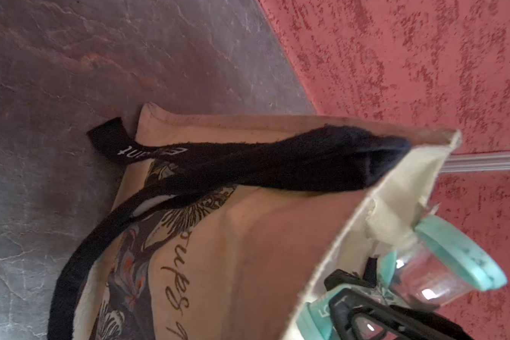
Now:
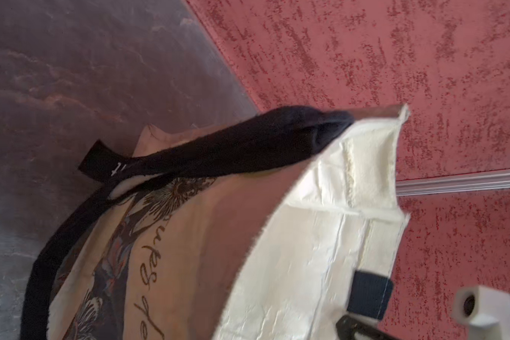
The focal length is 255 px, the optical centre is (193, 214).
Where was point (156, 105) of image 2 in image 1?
[194, 66]
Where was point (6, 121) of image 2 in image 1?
[41, 84]
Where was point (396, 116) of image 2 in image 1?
moved
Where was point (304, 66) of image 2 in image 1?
[356, 21]
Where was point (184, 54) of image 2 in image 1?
[223, 5]
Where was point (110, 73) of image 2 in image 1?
[147, 28]
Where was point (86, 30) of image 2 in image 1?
out of view
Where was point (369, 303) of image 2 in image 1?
moved
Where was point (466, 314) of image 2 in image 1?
moved
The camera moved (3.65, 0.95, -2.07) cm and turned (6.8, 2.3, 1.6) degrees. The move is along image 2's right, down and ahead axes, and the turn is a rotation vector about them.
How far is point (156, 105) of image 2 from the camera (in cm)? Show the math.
Same point in image 1: (194, 66)
Lens distortion: small, but non-square pixels can throw off triangulation
Depth ~ 37.1 cm
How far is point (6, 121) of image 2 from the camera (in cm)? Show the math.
Same point in image 1: (41, 84)
Lens distortion: small, but non-square pixels can throw off triangulation
Depth ~ 23.4 cm
